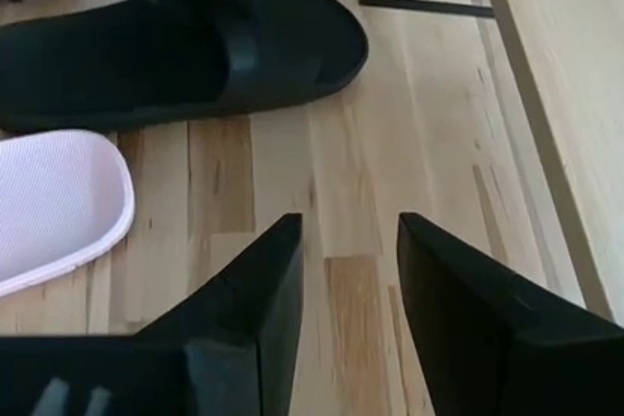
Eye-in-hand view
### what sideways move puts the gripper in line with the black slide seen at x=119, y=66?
left: 13.2 cm

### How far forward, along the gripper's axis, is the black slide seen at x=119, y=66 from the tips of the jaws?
~20.6 cm

